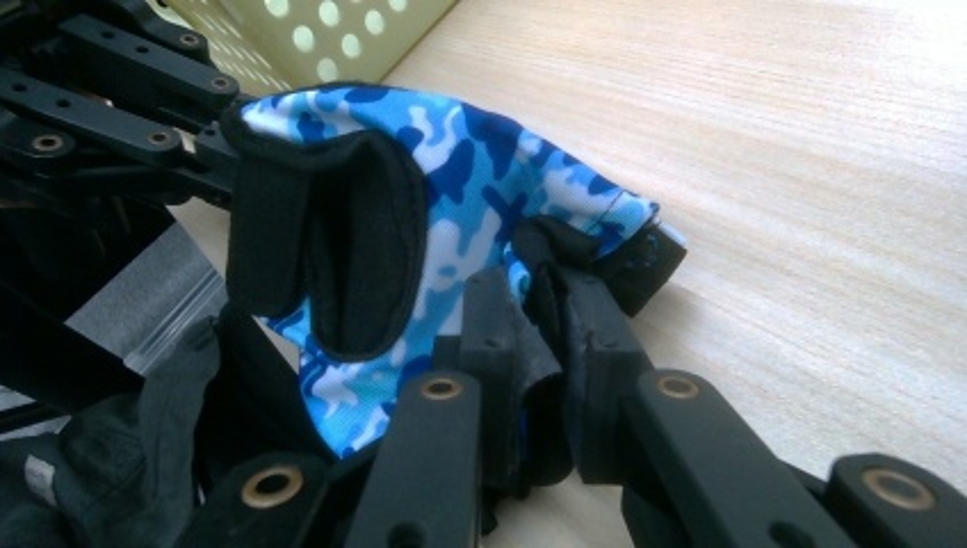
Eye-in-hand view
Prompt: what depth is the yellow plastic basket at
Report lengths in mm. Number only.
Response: 187

